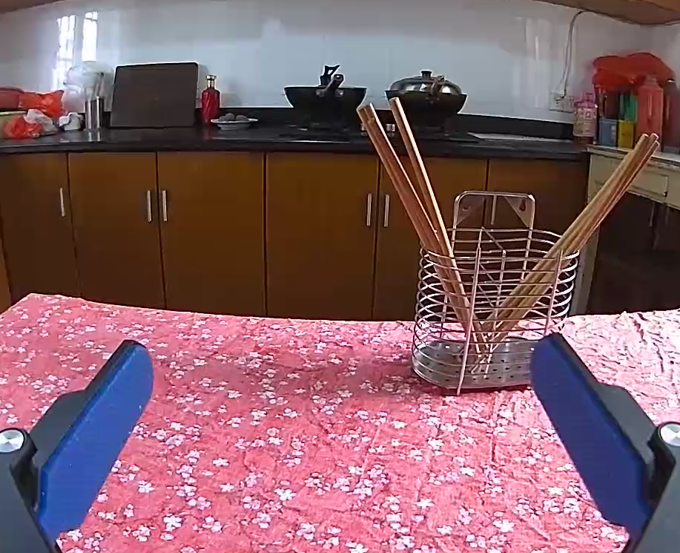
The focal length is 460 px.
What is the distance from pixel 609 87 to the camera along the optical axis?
1752 mm

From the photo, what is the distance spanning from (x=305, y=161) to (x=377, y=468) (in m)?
1.243

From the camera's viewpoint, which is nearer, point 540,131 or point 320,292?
point 320,292

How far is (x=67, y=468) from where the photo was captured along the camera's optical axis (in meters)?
0.073

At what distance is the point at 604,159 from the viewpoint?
1.315 meters

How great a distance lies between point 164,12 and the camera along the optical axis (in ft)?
5.675

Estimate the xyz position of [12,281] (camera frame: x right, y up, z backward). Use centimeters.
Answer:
(-136.3, -7.4, -156.5)

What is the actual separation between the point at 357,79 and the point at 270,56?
0.402m

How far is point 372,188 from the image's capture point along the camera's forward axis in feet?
4.829

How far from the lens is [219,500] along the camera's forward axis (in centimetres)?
26.6

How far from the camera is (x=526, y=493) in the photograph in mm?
272

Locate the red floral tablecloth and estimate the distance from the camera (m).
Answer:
[316, 477], 0.294 m

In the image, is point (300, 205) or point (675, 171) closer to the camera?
point (675, 171)

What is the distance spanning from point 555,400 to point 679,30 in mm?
2459

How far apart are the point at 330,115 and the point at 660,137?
1.464 meters

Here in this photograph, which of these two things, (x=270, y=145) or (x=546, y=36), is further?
(x=546, y=36)

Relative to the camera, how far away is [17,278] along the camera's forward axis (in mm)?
1560

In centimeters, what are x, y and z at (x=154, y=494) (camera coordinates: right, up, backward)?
(-12.0, -14.8, -26.1)

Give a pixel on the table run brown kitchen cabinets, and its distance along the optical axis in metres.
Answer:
(212, 232), 1.504 metres
